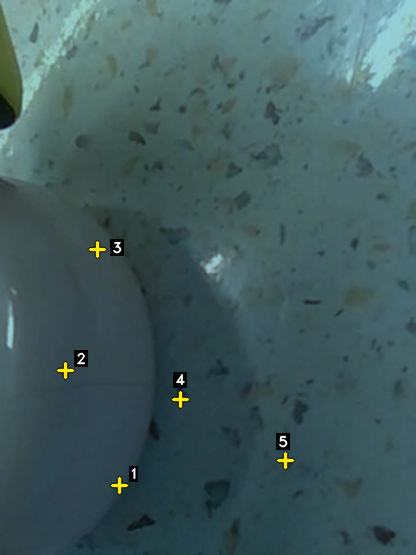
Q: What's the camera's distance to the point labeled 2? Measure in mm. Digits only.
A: 78
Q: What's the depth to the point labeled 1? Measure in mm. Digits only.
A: 85
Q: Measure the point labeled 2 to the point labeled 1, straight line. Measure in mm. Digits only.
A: 17
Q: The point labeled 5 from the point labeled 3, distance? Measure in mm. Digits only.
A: 33
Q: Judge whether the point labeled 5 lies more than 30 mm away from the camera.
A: Yes.
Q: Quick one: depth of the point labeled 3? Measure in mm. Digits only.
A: 87
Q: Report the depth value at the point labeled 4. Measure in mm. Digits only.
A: 90
